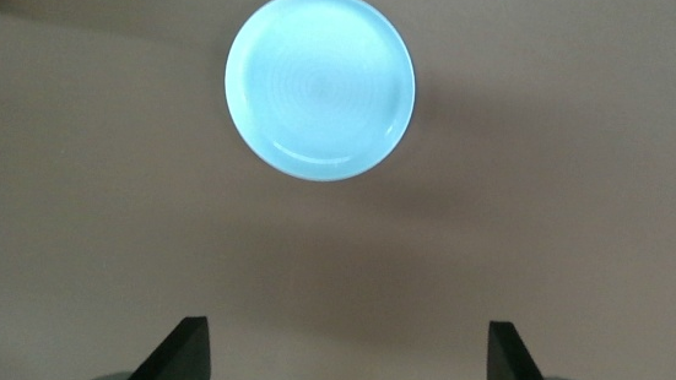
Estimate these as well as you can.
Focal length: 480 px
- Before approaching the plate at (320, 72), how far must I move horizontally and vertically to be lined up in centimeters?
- 5.0 cm left, then 11.0 cm up
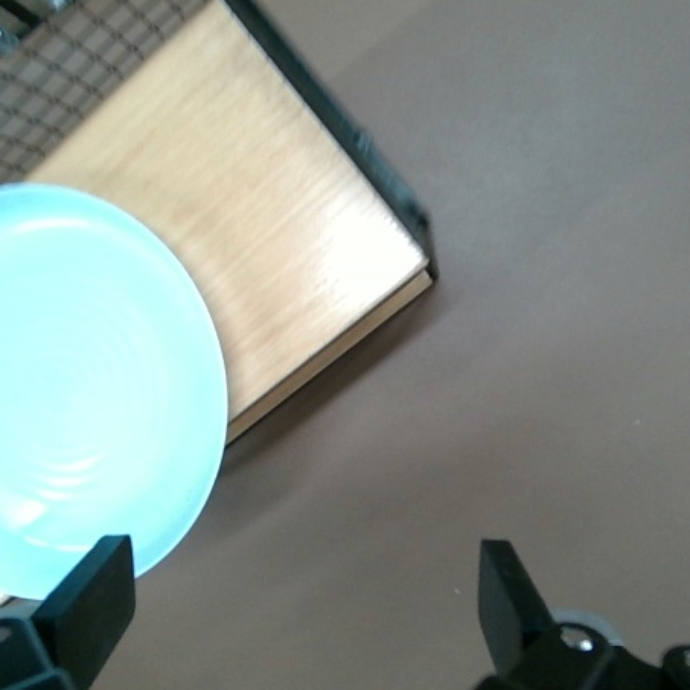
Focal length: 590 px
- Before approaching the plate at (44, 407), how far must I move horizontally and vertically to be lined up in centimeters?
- 13.4 cm left, then 1.4 cm up
